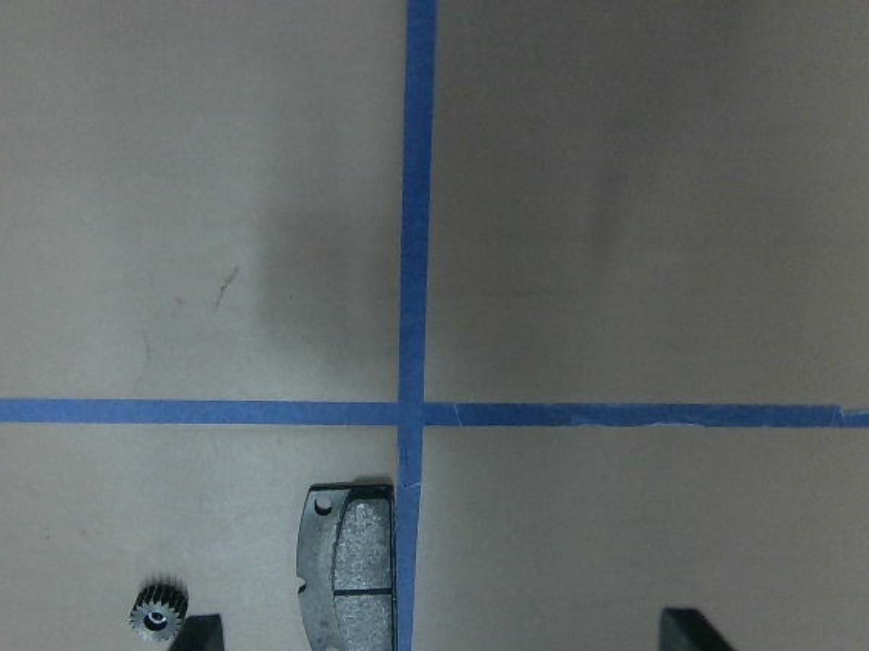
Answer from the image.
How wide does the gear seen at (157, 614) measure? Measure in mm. A grasp on the gear seen at (157, 614) requires a jaw opening of about 22 millimeters.
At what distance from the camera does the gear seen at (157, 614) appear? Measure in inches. Seen from the camera, the gear seen at (157, 614) lies at a depth of 12.0 inches.
